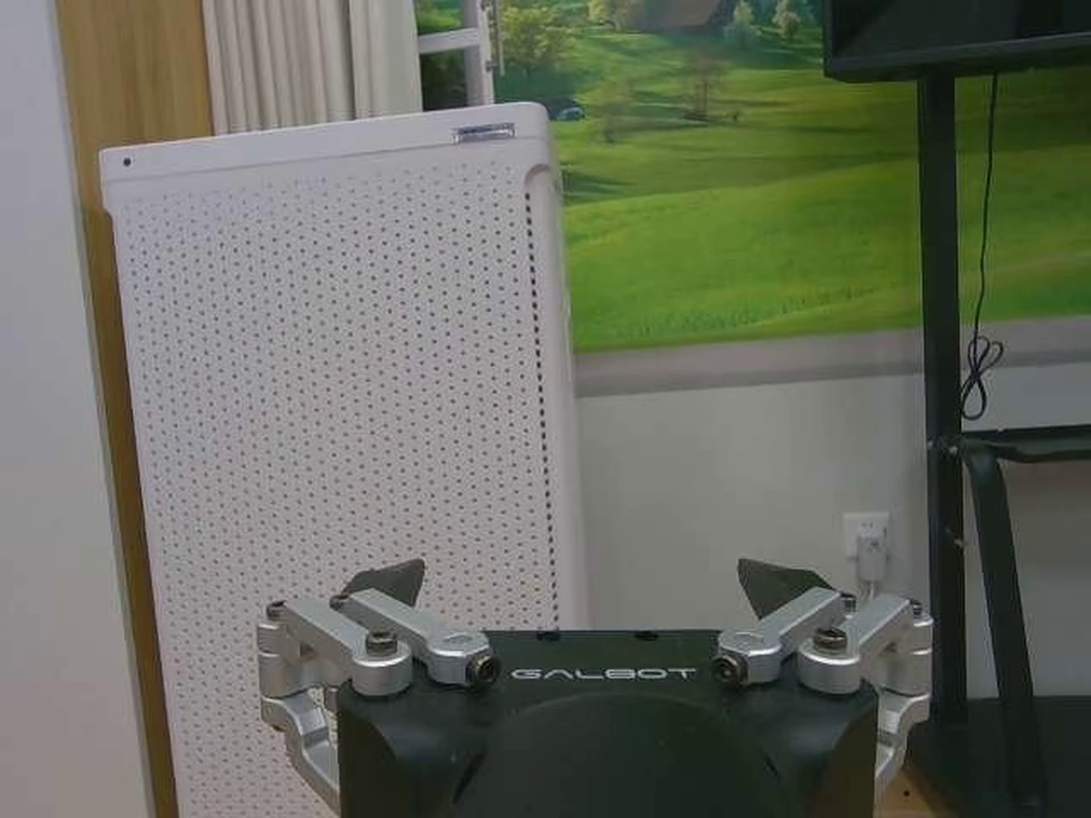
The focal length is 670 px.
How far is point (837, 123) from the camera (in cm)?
121.9
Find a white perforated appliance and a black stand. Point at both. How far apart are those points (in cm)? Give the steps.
White perforated appliance: at (346, 302), depth ≈ 81.2 cm
Black stand: at (986, 754), depth ≈ 107.8 cm
Offset across the image ≈ 117.4 cm
Depth offset = 107.8 - 81.2 = 26.6 cm
Total distance = √(offset across the image² + depth offset²) = √(117.4² + 26.6²) = 120.4 cm
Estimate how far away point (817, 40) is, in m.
1.18
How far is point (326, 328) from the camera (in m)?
0.82
